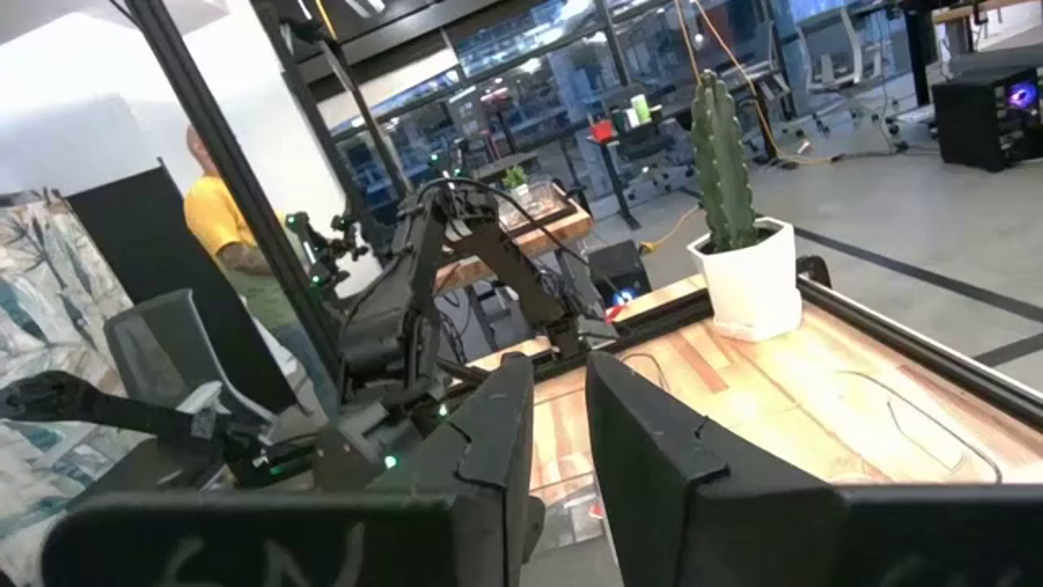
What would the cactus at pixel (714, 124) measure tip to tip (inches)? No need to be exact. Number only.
9
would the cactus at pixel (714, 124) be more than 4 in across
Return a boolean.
False
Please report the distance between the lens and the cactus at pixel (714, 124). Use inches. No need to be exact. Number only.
27
